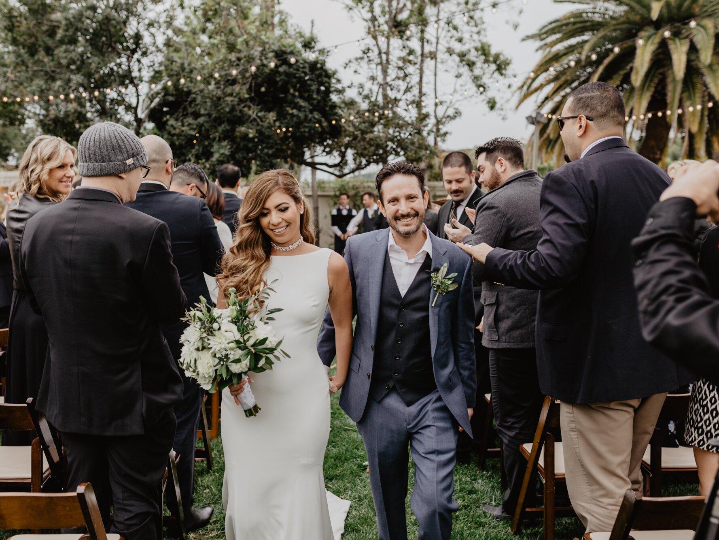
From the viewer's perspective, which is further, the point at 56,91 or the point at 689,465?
the point at 56,91

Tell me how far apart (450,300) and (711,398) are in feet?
4.43

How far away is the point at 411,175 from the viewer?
2.98 m

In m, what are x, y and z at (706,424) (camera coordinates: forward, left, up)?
(2.77, -1.72, -0.77)

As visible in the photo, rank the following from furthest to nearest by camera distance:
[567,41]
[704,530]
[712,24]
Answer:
[567,41] → [712,24] → [704,530]

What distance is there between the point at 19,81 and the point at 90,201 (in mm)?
11373

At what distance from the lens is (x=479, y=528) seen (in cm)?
371

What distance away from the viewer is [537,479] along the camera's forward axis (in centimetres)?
386

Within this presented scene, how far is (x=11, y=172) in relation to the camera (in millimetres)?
17949

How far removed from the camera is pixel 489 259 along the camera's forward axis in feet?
9.22

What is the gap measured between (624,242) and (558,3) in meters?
11.6

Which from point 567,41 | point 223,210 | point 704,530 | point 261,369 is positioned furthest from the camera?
point 567,41

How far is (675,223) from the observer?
1.30m

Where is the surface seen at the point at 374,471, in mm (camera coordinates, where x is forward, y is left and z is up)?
(2971, -82, -1074)

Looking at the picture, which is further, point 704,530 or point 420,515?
point 420,515

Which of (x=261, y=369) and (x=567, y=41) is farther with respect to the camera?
(x=567, y=41)

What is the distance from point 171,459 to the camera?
3375 millimetres

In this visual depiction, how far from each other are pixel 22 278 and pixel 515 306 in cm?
294

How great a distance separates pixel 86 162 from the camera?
2.54 metres

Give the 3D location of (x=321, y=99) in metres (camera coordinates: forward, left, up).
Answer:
(12.67, 0.87, 3.87)

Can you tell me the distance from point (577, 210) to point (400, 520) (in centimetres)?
185

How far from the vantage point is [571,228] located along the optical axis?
102 inches

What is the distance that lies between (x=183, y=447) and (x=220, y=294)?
4.52 feet
